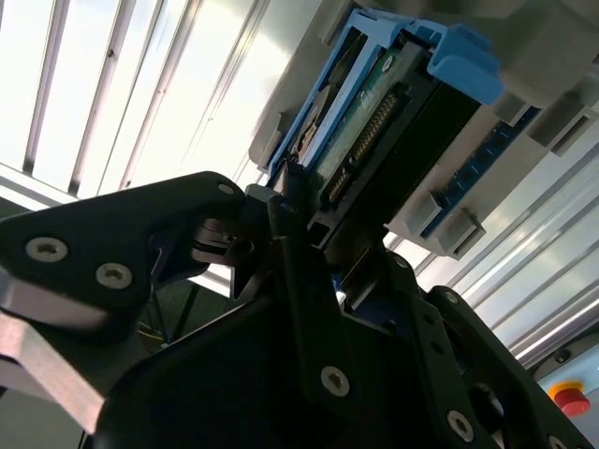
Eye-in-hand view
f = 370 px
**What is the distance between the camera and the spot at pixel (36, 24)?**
Approx. 10.4 inches.

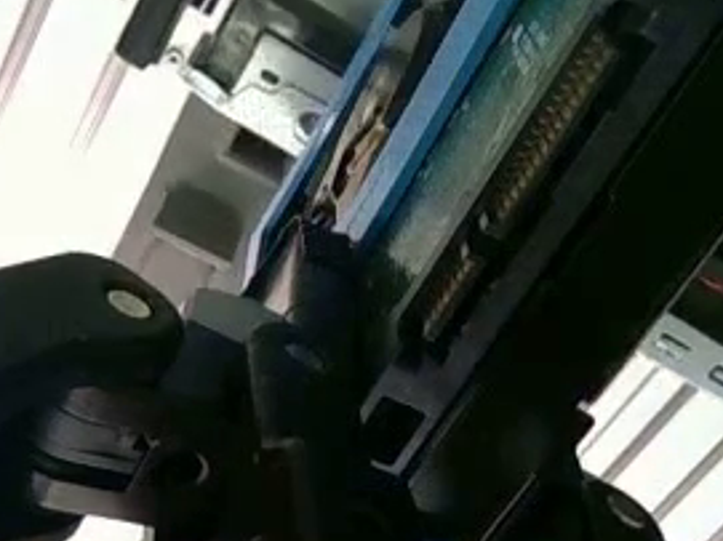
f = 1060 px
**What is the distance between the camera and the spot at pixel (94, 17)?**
Approx. 18.3 inches.

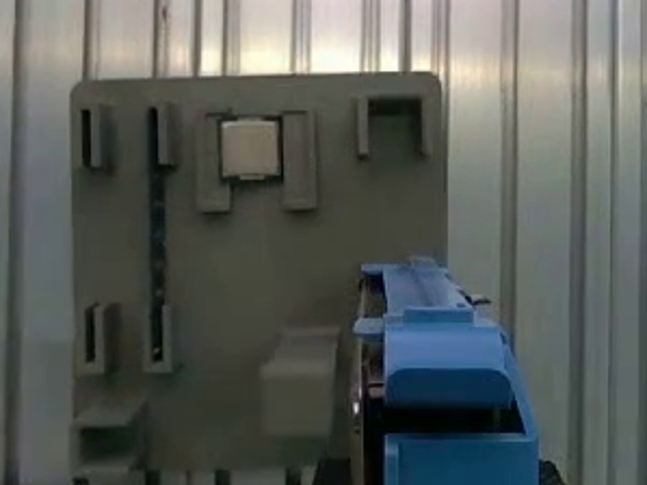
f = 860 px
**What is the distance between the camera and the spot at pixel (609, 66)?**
Approx. 19.0 inches.

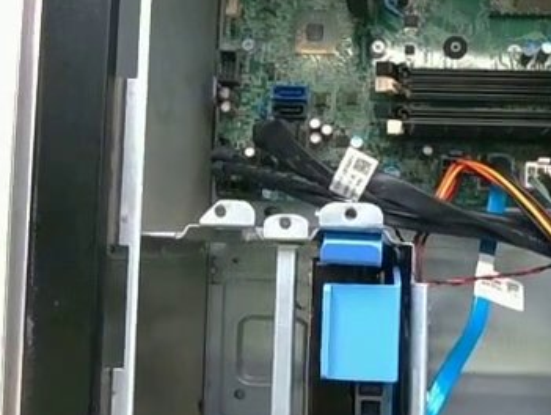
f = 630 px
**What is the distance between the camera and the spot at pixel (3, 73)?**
Approx. 14.4 inches.

